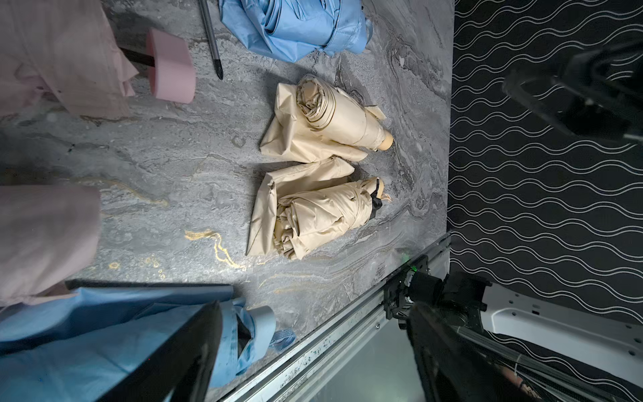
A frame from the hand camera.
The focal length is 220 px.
Point <58, 209> vs point <150, 253>, which is nearer the lens? Tell me briefly. Looks like point <58, 209>.
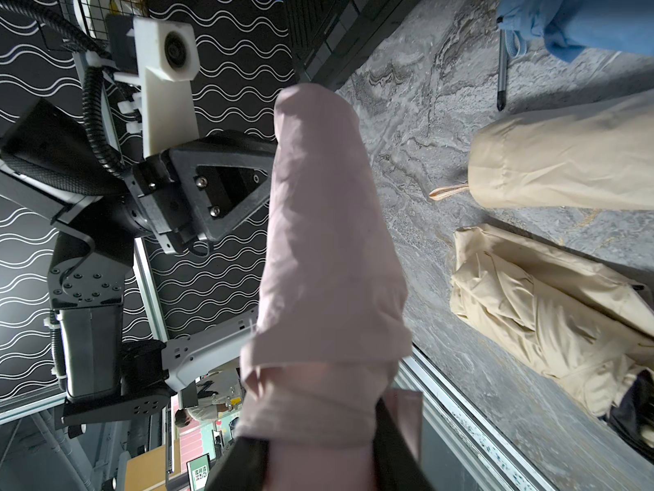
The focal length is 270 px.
Point <37, 288> vs point <460, 170>, which is nearer the lens? Tell me briefly. Looks like point <460, 170>.
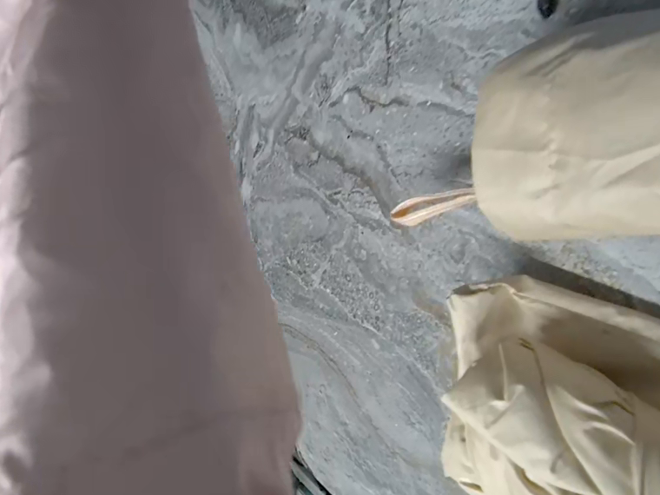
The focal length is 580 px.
Point <422, 131> vs point <348, 370>, which is nearer the lens? Tell me briefly. Looks like point <422, 131>.
